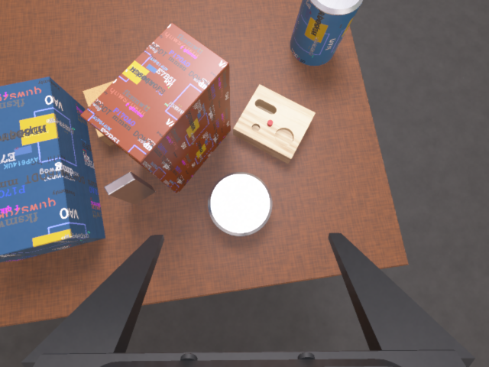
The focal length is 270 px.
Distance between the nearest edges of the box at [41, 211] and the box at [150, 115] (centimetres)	6.4
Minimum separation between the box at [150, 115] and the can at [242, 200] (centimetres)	3.8
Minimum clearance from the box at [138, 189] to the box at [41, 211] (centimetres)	4.3
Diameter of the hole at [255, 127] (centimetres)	1.2
